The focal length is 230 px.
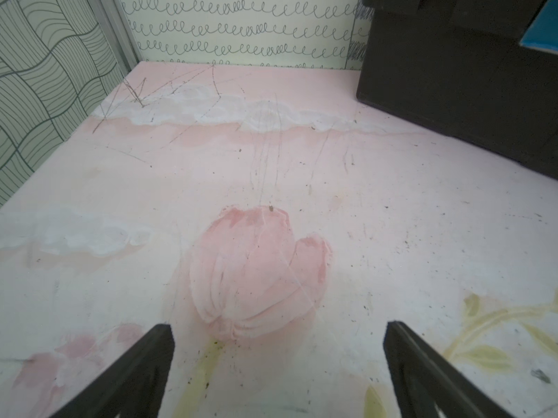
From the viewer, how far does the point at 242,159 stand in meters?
0.26

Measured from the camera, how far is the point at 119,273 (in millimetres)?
187

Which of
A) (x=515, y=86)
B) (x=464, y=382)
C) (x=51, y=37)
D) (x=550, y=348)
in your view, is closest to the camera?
(x=464, y=382)

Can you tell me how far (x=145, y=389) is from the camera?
8.3cm

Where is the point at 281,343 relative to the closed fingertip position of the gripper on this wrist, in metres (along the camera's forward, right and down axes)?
(0.062, 0.001, 0.036)

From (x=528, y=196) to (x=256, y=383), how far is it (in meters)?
0.29

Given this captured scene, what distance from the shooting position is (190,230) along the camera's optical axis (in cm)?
20.9

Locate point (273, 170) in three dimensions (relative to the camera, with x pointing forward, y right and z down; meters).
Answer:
(0.251, -0.006, -0.039)

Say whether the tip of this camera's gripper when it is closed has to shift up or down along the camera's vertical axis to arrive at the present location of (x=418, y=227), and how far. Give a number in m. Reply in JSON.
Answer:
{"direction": "up", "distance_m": 0.033}

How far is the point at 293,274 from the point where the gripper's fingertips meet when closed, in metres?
0.09

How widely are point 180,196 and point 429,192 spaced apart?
24.6 cm

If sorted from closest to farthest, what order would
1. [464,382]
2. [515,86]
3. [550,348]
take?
[464,382]
[550,348]
[515,86]

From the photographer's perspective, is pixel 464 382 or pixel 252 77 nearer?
pixel 464 382

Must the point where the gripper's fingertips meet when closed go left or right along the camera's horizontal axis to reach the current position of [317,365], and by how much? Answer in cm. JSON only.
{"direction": "right", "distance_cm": 2.5}

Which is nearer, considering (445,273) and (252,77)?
(445,273)

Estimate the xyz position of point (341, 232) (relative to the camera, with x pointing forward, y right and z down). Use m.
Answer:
(0.207, 0.055, 0.019)

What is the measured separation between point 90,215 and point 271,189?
171mm

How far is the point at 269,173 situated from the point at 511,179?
250 mm

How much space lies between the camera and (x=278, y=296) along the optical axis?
0.18m

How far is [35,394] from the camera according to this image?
144 mm

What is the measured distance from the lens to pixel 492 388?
0.14 metres

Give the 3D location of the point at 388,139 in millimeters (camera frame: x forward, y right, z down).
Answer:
(279, 130, -78)

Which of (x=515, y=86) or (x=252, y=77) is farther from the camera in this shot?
(x=252, y=77)

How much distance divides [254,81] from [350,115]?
0.16 meters

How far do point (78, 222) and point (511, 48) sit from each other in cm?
40.4

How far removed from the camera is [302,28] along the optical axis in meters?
0.38

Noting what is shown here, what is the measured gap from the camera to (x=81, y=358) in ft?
0.51
